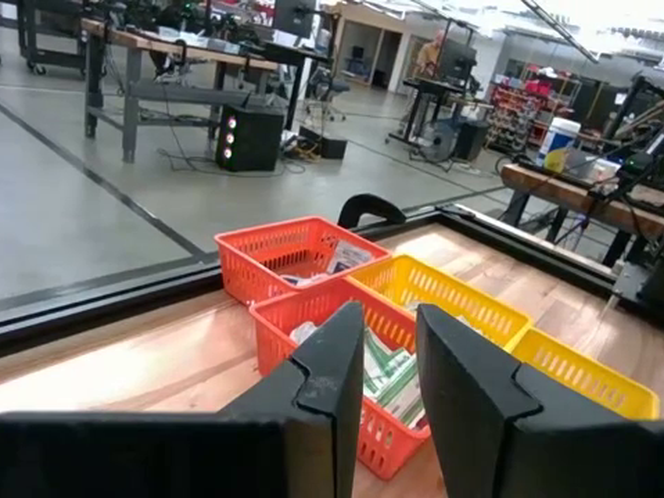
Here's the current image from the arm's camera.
Input: Give me the range from the camera to point (x=459, y=194).
Output: around 336 cm
Input: Camera distance of point (x=50, y=21)?
Output: around 373 cm
Input: Give an estimate of the distance between point (x=459, y=194) and point (x=297, y=404).
Output: around 346 cm
Input: Point (x=530, y=21) and point (x=0, y=265): which one is nearer to the camera?
Output: point (x=0, y=265)
Input: Is point (x=549, y=373) less than 90 cm out from the lens?
Output: yep
Input: How far from the camera would you say point (x=297, y=404) is?
Output: around 6 cm
Input: Camera distance of point (x=283, y=265)?
Output: around 51 cm
Input: How far is point (x=0, y=265) to point (x=549, y=373)?
Output: around 185 cm
